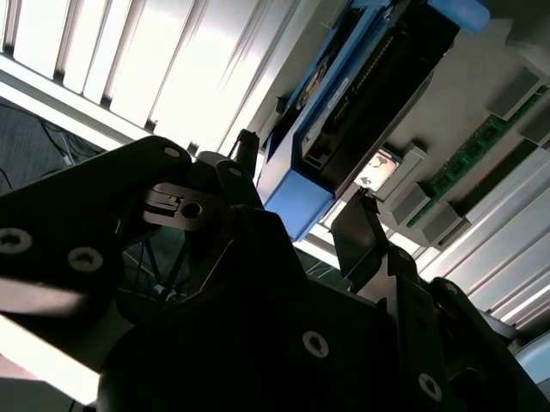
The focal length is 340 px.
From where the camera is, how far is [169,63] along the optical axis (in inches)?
10.27

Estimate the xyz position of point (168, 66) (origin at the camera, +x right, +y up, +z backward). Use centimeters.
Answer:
(-8.1, 10.7, -26.2)

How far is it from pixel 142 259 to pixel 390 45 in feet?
4.719

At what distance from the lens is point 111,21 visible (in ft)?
0.814

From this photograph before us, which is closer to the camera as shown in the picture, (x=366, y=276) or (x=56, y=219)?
(x=56, y=219)

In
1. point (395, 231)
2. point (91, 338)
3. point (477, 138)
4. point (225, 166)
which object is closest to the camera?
point (91, 338)

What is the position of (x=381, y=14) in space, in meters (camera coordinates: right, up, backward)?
(0.041, 0.073, -0.129)

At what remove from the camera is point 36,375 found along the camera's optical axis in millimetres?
61

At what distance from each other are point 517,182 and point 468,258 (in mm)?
87

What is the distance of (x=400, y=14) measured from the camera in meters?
0.105

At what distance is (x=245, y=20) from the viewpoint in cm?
24.3

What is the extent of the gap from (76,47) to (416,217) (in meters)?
0.301

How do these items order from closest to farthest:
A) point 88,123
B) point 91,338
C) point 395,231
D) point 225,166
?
point 91,338 → point 225,166 → point 88,123 → point 395,231

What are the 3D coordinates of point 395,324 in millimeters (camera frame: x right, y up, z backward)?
(29, -29, -82)

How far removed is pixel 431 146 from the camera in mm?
274

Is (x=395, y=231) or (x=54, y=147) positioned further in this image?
(x=54, y=147)

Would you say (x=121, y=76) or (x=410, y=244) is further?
(x=410, y=244)

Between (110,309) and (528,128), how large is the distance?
307 millimetres

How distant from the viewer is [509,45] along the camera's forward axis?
124 millimetres

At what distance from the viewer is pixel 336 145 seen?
0.125 m

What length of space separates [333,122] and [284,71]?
150 millimetres

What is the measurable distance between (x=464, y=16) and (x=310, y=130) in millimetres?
63

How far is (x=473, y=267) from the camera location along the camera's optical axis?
1.116ft
